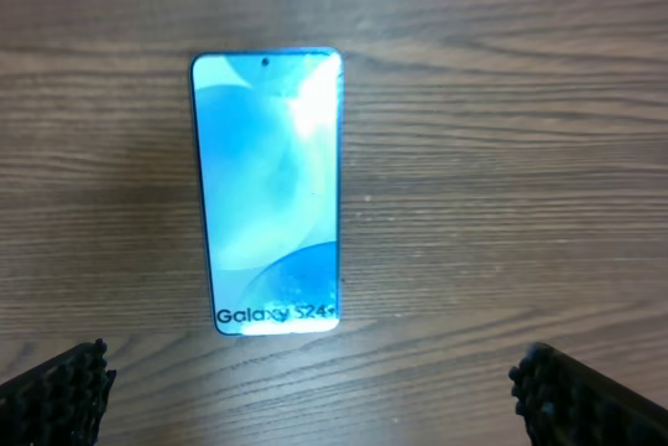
Compared with the fingertips, the phone sits off to the side by 1.6 centimeters left.
The phone sits 21.7 centimeters from the camera.
